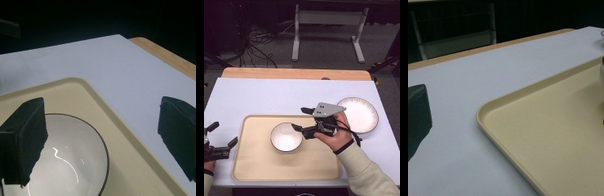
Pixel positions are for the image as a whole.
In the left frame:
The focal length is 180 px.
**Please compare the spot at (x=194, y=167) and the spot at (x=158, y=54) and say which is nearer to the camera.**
the spot at (x=194, y=167)

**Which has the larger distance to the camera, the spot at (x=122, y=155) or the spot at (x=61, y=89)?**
the spot at (x=61, y=89)

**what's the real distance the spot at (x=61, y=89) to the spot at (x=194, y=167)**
29.4 centimeters

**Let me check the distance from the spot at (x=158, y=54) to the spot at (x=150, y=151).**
37.3 centimeters

